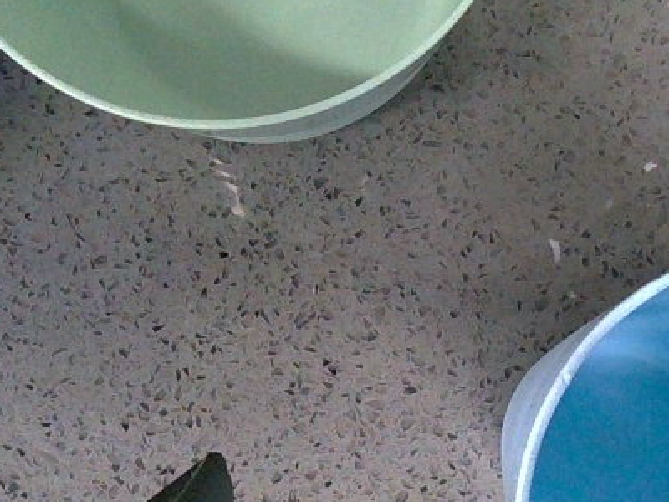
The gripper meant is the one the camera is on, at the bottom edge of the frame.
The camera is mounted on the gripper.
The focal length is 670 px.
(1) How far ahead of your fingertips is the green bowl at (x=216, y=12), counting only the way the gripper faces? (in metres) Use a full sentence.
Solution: The along-axis distance from the fingertips to the green bowl at (x=216, y=12) works out to 0.108 m.
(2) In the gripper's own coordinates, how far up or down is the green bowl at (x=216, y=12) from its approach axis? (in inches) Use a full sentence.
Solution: For the arm to point straight at the green bowl at (x=216, y=12), its up/down shift in the gripper's own frame is 2.3 in up.
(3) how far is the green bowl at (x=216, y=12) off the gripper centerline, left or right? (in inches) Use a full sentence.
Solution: The sideways correction needed to align the end effector with the green bowl at (x=216, y=12) is 2.5 in to the left.
